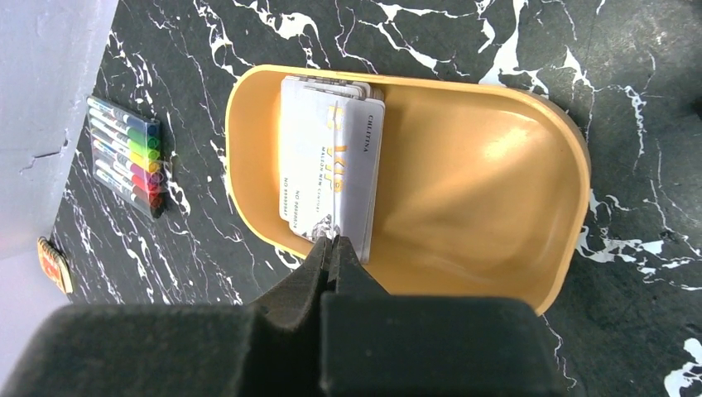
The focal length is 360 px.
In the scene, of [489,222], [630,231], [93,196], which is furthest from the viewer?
[93,196]

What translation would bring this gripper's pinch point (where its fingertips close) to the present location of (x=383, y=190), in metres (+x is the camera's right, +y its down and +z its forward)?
(0.026, -0.024, 0.059)

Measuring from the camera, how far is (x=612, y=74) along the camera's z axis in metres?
0.14

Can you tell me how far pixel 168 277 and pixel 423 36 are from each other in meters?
0.39

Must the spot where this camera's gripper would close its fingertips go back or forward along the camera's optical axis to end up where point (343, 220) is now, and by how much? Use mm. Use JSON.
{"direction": "forward", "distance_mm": 40}

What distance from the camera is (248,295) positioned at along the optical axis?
1.070 ft

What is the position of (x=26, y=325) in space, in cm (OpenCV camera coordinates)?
(-62.9, 23.8, 68.7)

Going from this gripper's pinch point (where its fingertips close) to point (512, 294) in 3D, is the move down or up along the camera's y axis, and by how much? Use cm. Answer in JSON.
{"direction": "down", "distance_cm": 2.5}

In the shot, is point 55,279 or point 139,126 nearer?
point 139,126

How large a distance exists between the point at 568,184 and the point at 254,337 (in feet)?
0.50

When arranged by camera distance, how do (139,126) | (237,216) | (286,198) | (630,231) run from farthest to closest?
(139,126), (237,216), (286,198), (630,231)

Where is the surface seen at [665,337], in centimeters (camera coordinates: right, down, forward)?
(13.2, 5.7, 14.9)

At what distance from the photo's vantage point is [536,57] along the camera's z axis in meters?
0.15

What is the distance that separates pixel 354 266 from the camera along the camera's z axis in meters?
0.11

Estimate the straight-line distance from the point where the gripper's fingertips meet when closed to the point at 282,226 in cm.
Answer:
8.5

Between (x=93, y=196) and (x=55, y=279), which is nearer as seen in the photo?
(x=93, y=196)

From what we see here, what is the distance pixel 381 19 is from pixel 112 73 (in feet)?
1.09

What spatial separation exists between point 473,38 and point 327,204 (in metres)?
0.11

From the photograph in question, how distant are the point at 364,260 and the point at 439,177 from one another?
61mm

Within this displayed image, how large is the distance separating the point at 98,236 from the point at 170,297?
0.652 feet

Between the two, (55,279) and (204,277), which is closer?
(204,277)

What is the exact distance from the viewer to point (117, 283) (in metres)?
0.52

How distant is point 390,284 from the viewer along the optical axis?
187mm

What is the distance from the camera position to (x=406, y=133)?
19.1 cm

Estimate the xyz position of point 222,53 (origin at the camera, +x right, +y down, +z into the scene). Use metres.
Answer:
(-0.097, -0.112, 0.268)

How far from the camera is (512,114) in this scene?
0.16 meters

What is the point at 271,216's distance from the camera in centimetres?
23.0
